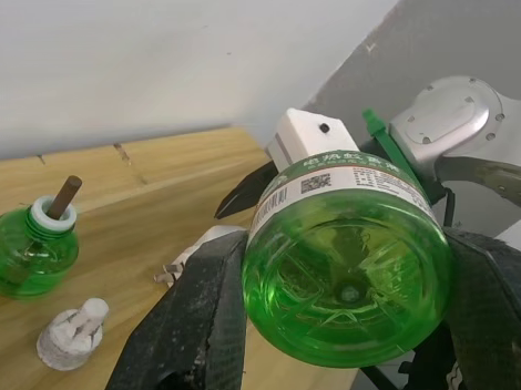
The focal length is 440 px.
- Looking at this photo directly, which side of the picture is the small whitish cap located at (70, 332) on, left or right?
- Left.
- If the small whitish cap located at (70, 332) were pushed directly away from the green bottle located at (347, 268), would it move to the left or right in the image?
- Left.
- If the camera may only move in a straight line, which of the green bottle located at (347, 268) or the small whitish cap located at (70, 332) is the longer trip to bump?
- The small whitish cap.
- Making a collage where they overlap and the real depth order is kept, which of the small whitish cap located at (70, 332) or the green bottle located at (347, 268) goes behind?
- The small whitish cap.
